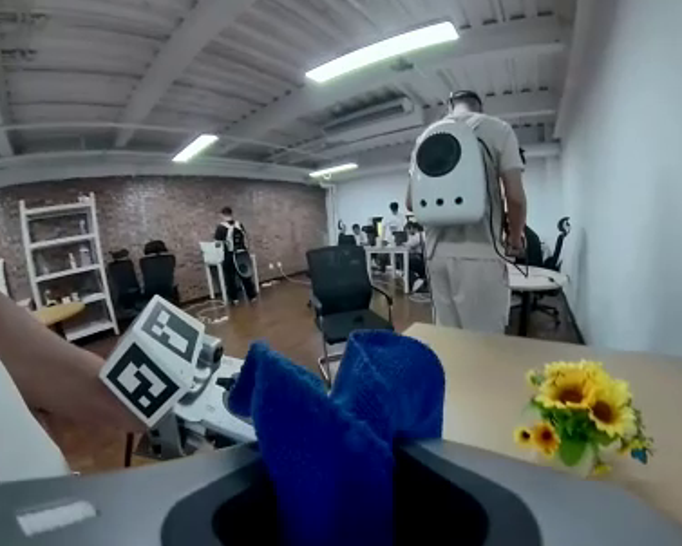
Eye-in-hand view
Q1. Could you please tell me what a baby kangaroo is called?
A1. A baby kangaroo is called a joey.

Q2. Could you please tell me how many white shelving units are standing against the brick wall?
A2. There is one white shelving unit against the brick wall.

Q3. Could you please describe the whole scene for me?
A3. This is an indoor workspace with a brick wall, white walls and bright ceiling lights, where several people are standing or sitting around tables. In the foreground, a blue cloth is held up close to the camera, beside a light wooden table with a small arrangement of yellow flowers. There are also office chairs, a white shelving unit and a device with black-and-white square markers.

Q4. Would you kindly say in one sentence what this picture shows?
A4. The picture shows a blue cloth close to the camera in an office-like room, with yellow flowers on a table and people working in the background.

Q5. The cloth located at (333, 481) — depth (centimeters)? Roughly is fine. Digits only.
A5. 7

